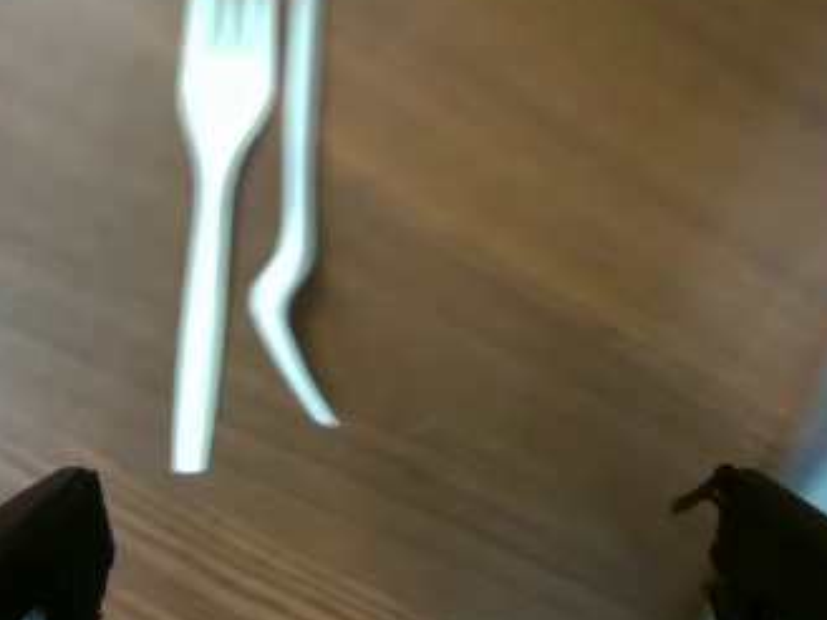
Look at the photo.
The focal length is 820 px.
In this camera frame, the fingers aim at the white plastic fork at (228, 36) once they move up.
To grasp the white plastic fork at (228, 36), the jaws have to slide left.
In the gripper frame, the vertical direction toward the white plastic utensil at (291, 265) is down.
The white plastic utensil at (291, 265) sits 17.6 centimeters from the gripper's fingertips.
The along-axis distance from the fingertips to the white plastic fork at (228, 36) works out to 18.6 centimeters.
